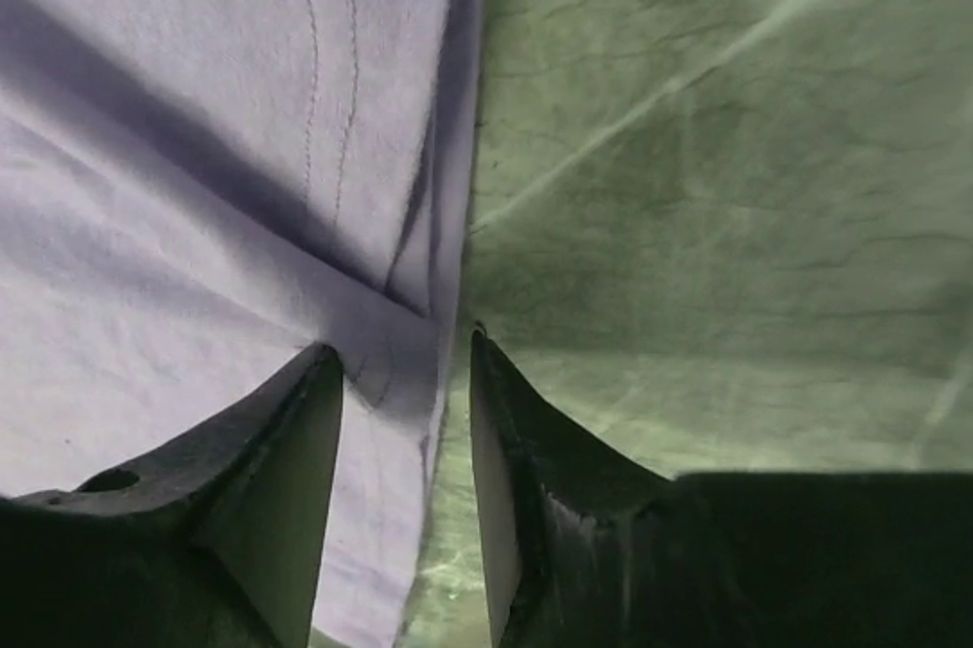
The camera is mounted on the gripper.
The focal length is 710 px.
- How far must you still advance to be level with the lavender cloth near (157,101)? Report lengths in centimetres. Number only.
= 2.5
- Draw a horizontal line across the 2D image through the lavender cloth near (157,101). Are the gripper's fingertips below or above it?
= below
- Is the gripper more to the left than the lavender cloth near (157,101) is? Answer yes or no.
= no
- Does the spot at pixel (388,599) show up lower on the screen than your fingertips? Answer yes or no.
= yes
